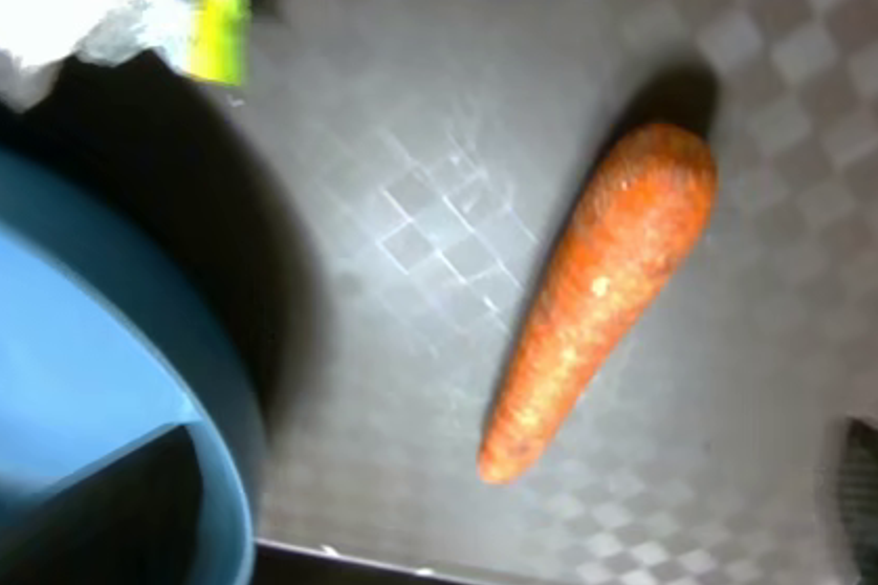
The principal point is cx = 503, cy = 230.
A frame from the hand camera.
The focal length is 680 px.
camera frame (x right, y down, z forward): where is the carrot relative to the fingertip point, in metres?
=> (0.032, -0.041, 0.055)
